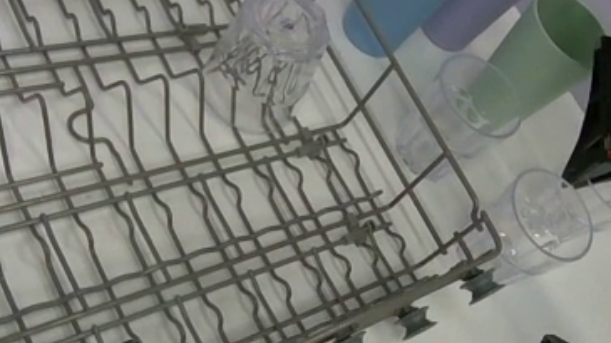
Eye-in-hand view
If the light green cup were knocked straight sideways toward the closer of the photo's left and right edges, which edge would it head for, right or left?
right
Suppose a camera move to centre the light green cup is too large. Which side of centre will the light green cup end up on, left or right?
left
